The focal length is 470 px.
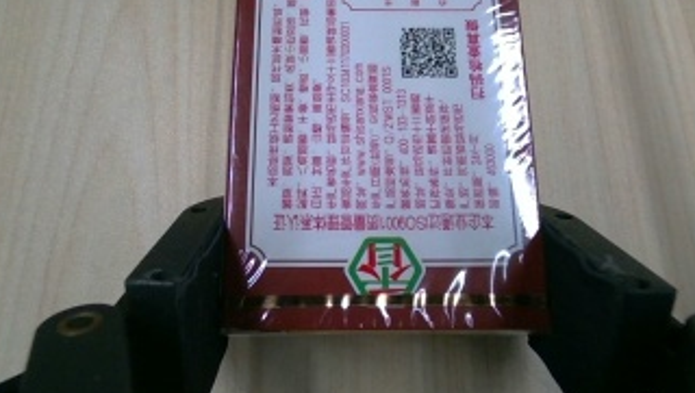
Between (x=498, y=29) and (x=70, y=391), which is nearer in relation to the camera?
(x=70, y=391)

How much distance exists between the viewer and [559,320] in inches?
3.00

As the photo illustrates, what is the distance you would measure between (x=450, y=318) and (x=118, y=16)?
10.8 cm

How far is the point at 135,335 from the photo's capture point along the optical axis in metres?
0.062

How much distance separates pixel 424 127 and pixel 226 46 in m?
0.062

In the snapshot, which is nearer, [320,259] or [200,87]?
[320,259]

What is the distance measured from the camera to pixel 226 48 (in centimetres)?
11.7

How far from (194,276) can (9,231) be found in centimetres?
6.8

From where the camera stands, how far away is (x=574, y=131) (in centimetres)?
11.7

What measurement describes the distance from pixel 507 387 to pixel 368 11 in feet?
0.268

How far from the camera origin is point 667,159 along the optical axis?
0.382ft

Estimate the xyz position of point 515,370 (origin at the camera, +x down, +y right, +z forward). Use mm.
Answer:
(37, 36, 103)

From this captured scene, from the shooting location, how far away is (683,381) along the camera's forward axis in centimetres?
6.0

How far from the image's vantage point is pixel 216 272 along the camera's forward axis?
7.3 centimetres

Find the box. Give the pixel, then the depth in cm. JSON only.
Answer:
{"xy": [378, 98], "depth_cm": 8.1}

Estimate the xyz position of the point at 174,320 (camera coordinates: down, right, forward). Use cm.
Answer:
(1.6, -2.3, 6.1)

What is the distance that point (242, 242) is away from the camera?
77 mm
